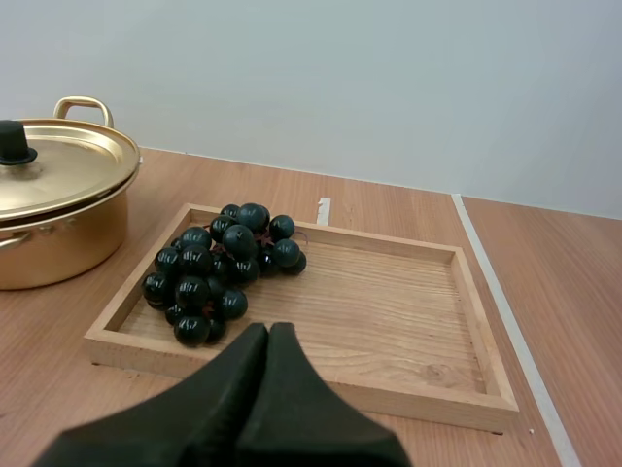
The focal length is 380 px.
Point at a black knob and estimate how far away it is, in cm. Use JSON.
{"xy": [16, 153], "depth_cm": 27.0}
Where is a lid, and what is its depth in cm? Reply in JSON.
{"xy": [68, 161], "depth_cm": 29.3}
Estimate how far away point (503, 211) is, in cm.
46.1
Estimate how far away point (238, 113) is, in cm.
45.1
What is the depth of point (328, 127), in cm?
45.1
